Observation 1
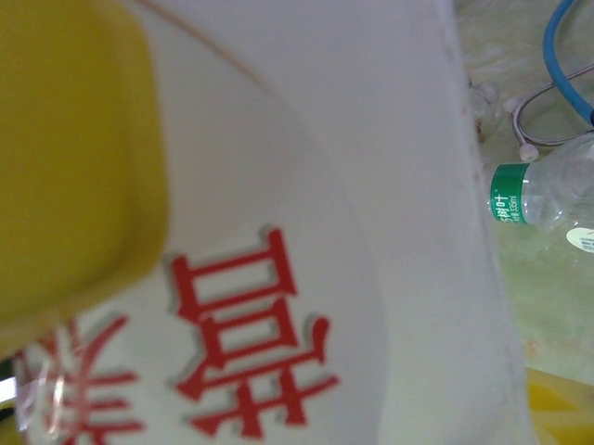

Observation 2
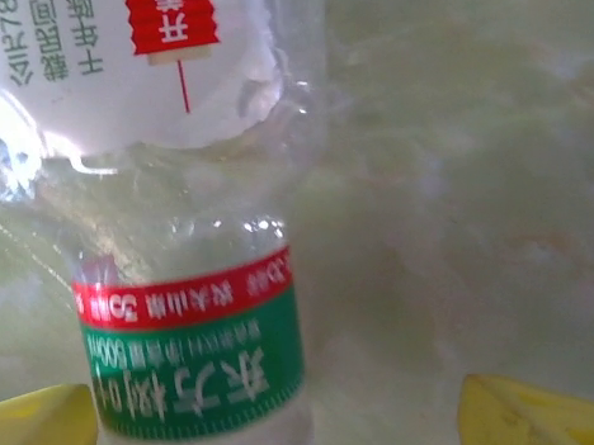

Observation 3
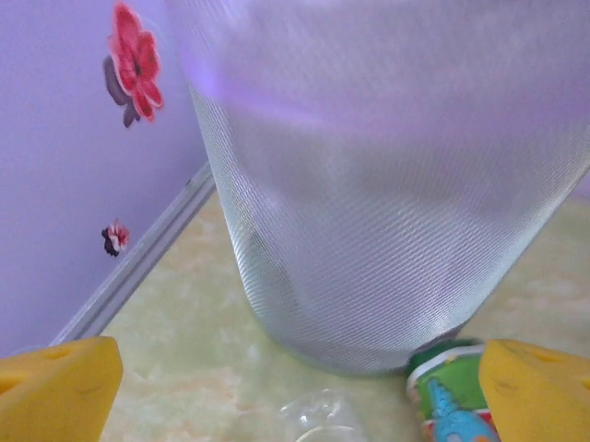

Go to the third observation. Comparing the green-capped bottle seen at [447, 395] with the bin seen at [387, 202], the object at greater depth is the green-capped bottle.
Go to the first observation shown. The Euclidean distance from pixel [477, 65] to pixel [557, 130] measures 12.2 centimeters.
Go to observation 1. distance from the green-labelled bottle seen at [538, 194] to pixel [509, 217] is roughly 2.5 centimeters
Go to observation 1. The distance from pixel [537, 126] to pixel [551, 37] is 8.1 centimeters.
